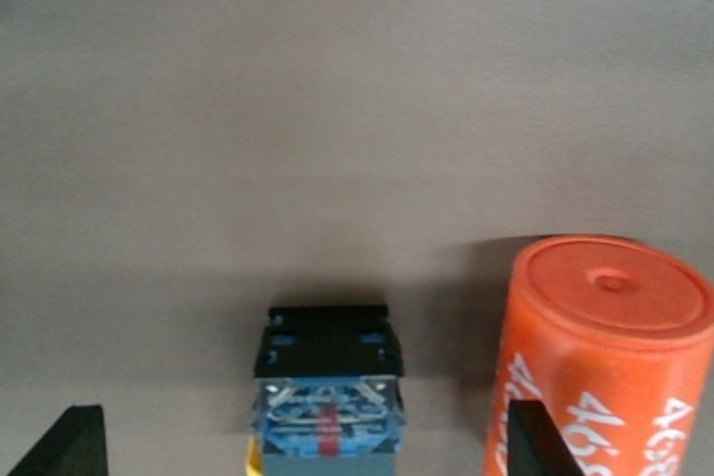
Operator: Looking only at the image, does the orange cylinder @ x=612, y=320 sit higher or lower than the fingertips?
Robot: The orange cylinder @ x=612, y=320 is higher in the image.
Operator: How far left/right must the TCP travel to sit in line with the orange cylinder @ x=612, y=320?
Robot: For the orange cylinder @ x=612, y=320: 6.6 centimeters right.
